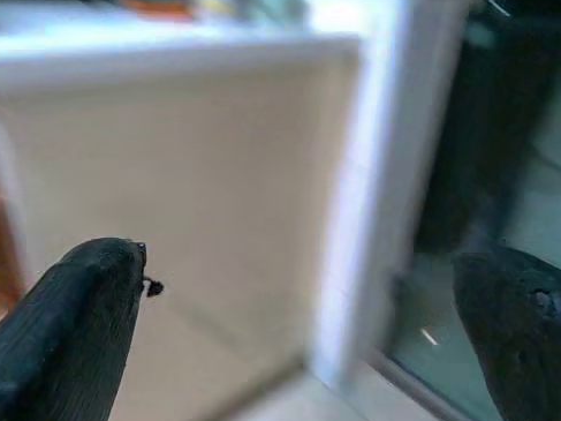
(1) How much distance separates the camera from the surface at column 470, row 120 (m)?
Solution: Depth: 0.874m.
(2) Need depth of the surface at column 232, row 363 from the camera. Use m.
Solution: 0.870m.
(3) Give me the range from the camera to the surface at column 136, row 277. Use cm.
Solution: The depth is 9.4cm.
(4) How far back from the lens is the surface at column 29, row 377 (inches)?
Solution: It's roughly 2.2in from the lens.
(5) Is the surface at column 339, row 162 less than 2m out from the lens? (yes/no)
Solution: Yes.
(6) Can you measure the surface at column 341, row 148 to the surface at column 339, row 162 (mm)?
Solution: Somewhere around 26mm.
